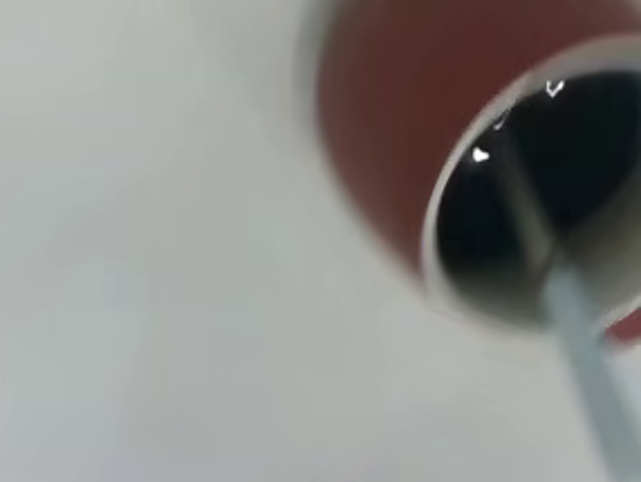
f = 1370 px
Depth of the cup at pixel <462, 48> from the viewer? Approximately 360 millimeters.
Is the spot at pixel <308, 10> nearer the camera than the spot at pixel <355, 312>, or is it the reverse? The spot at pixel <308, 10>, it seems.
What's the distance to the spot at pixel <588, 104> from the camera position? Somewhere near 414 millimeters.
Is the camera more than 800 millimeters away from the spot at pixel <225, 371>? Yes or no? no
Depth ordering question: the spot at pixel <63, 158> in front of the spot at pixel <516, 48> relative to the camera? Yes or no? no
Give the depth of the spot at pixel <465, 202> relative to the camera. I'd estimate 423 millimeters.
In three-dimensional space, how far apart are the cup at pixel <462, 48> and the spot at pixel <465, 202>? Looks like 74 millimeters.
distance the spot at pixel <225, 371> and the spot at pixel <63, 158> Roughly 100 millimeters in a straight line.
